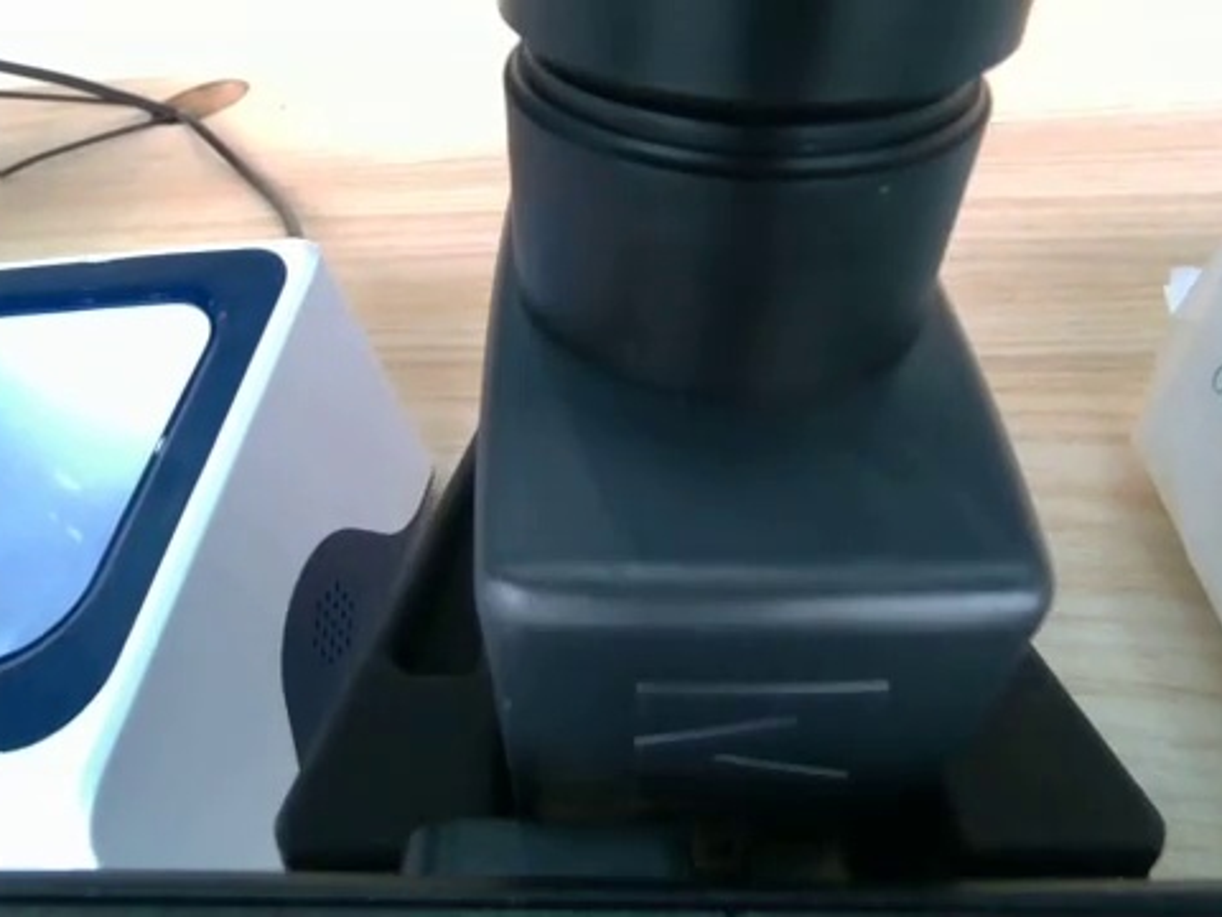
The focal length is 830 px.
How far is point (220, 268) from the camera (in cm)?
14.4
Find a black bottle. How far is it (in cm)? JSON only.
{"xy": [762, 564], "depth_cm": 5.5}
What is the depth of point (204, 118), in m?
0.366
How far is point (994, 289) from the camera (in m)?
0.187
